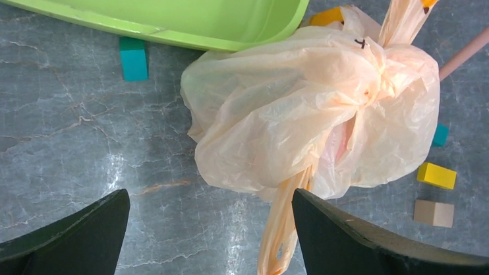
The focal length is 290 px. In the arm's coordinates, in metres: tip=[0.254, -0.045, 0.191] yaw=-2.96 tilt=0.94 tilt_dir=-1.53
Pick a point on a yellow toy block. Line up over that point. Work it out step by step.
Yellow toy block: pixel (433, 174)
Going straight down, the gripper lands at: (182, 182)
Gap right in the image ≈ 0.337 m
Gap up in the image ≈ 0.006 m
Image right, in the arm's axes = (cos(yaw), sin(yaw)) = (cos(-2.96), sin(-2.96)) = (-0.984, -0.181)
Image up, in the arm's axes = (-sin(yaw), cos(yaw)) = (0.181, -0.984)
Move = gap right × image right + gap up × image up = 0.337 × (-0.984, -0.181) + 0.006 × (0.181, -0.984) = (-0.331, -0.067) m
Target = tip + move = (0.254, -0.045) + (-0.331, -0.067) = (-0.077, -0.112) m
Length of the move = √((-0.331)² + (-0.067)²) = 0.338 m
Lined up before the move (within 0.02 m)? 0.338 ≥ 0.02, so no
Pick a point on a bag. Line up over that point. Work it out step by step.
Bag: pixel (313, 105)
Going straight down, the gripper lands at: (182, 182)
Gap right in the image ≈ 0.076 m
Gap up in the image ≈ 0.056 m
Image right, in the arm's axes = (cos(yaw), sin(yaw)) = (cos(-2.96), sin(-2.96)) = (-0.984, -0.181)
Image up, in the arm's axes = (-sin(yaw), cos(yaw)) = (0.181, -0.984)
Move = gap right × image right + gap up × image up = 0.076 × (-0.984, -0.181) + 0.056 × (0.181, -0.984) = (-0.065, -0.069) m
Target = tip + move = (0.254, -0.045) + (-0.065, -0.069) = (0.189, -0.114) m
Length of the move = √((-0.065)² + (-0.069)²) = 0.095 m
Lined up before the move (within 0.02 m)? 0.095 ≥ 0.02, so no
